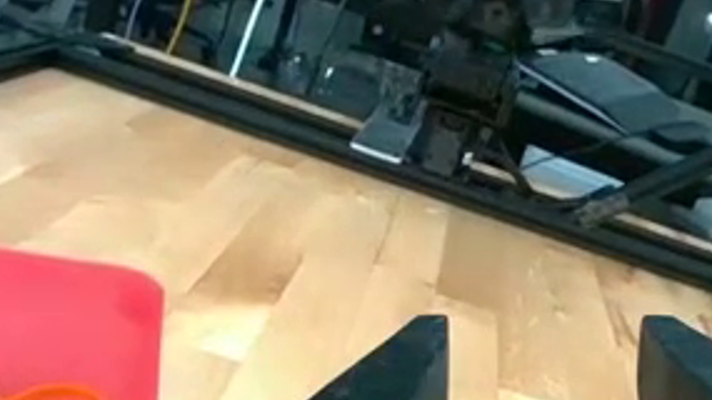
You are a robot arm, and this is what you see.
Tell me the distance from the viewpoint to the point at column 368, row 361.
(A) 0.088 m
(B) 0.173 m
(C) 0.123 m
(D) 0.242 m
(A) 0.088 m
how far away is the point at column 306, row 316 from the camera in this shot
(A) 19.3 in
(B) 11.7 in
(A) 19.3 in
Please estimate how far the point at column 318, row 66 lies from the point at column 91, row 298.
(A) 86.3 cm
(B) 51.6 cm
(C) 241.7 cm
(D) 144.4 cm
(A) 86.3 cm
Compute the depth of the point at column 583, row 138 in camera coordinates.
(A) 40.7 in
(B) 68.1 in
(A) 40.7 in
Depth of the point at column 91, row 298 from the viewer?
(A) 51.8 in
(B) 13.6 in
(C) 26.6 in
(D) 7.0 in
(B) 13.6 in
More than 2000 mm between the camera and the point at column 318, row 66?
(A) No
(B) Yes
(A) No
